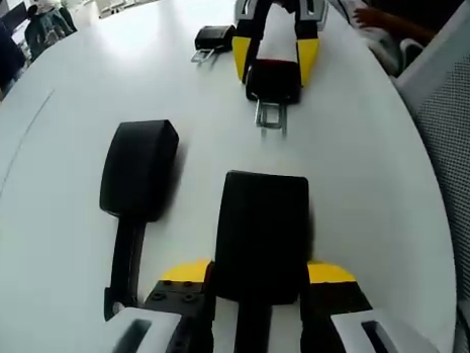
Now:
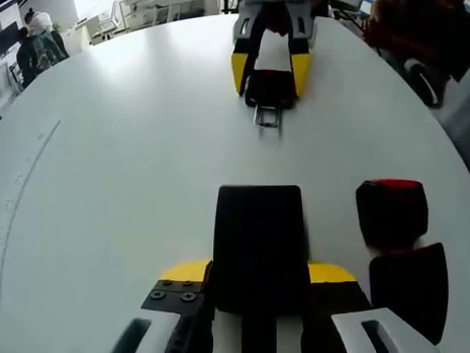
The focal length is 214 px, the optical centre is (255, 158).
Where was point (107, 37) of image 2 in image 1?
[116, 12]
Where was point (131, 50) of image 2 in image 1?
[121, 25]
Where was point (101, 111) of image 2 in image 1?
[85, 76]
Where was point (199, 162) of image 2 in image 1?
[137, 108]
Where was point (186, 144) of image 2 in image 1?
[133, 95]
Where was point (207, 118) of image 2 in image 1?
[154, 76]
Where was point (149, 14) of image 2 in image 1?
out of view
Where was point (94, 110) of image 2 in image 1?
[80, 76]
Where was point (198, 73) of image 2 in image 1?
[163, 42]
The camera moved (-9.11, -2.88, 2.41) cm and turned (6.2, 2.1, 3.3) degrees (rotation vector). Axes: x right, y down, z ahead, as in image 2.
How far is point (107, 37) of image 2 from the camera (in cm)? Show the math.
Match in image 1: (116, 12)
Lens distortion: too large to triangulate
Estimated depth ≈ 332.4 cm
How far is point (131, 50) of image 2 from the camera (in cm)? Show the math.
Match in image 1: (121, 25)
Lens distortion: too large to triangulate
Estimated depth ≈ 38.1 cm
